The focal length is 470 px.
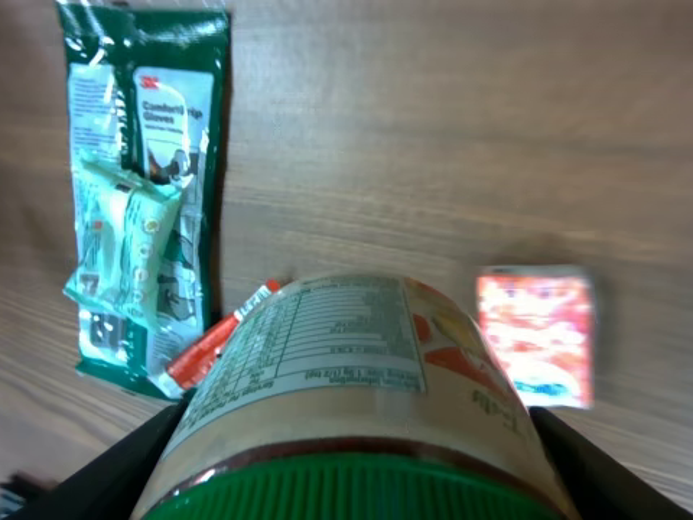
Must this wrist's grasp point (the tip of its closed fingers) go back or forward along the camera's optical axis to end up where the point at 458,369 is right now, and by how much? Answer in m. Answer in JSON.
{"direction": "back", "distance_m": 0.021}

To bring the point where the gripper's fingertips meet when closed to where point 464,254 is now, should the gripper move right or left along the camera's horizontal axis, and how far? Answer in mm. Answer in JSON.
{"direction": "right", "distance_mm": 67}

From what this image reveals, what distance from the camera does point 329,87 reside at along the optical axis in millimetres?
282

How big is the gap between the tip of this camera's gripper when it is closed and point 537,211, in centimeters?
19.6

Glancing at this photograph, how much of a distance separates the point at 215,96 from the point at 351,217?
119 mm

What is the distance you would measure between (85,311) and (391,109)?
30.4 cm

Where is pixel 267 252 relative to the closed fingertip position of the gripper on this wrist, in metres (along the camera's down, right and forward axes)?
(-0.040, -0.057, 0.233)

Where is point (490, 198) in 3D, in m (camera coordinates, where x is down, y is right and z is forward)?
(-0.034, 0.081, 0.259)

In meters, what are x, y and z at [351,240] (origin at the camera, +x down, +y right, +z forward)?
(-0.012, 0.004, 0.300)

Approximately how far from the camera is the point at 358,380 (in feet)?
0.219

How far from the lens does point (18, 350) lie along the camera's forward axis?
0.482 metres

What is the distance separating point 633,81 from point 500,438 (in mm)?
224

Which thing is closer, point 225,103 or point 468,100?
point 468,100

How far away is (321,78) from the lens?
283 mm

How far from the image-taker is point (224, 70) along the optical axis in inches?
12.04

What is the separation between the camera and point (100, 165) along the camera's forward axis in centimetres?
33.2

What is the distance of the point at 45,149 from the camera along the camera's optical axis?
395mm

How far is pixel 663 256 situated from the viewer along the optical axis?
23.1cm

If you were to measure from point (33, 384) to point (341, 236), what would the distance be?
1.293 ft

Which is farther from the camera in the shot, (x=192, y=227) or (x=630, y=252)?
(x=192, y=227)

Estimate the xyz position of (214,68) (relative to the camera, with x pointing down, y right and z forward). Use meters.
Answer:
(-0.124, -0.085, 0.305)

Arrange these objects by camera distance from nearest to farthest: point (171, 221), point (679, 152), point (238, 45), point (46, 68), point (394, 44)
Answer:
point (679, 152) < point (394, 44) < point (238, 45) < point (171, 221) < point (46, 68)

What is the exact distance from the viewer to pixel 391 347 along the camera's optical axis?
7.5 cm

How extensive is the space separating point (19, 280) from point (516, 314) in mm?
453

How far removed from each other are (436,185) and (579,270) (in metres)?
0.091

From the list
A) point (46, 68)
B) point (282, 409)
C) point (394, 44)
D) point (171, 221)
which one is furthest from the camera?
point (46, 68)
